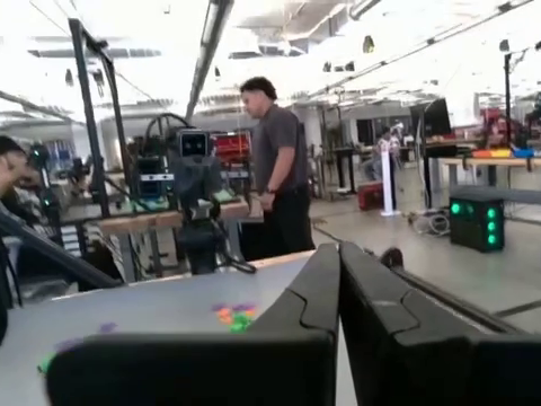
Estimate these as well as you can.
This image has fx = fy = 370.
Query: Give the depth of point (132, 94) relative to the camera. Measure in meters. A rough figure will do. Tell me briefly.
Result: It's 5.0 m away.
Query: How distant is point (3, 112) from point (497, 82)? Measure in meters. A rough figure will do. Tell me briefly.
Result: Approximately 6.2 m.
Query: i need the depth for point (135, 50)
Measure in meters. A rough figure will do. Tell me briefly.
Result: I'd say 4.8 m.
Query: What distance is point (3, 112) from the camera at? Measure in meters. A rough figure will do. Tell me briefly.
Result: Looks like 4.6 m.
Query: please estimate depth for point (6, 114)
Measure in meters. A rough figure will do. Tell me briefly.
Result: Close to 4.6 m.
